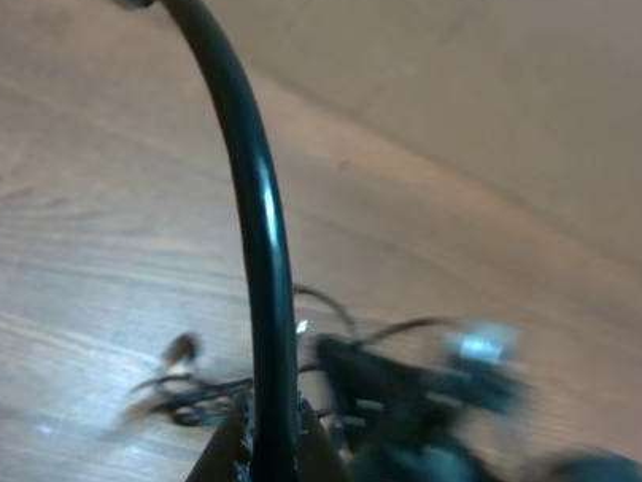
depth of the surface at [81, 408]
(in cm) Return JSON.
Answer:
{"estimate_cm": 43.7}
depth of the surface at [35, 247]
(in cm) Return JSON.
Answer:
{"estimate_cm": 45.4}
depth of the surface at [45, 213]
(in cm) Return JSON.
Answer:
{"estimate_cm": 46.6}
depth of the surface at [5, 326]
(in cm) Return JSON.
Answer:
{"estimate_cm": 42.3}
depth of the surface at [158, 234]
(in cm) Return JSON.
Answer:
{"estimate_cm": 51.8}
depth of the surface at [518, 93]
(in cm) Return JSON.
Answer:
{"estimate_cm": 63.4}
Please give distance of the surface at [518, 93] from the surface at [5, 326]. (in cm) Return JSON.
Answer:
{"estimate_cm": 60.4}
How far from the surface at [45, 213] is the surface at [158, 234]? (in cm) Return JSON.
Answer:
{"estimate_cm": 10.8}
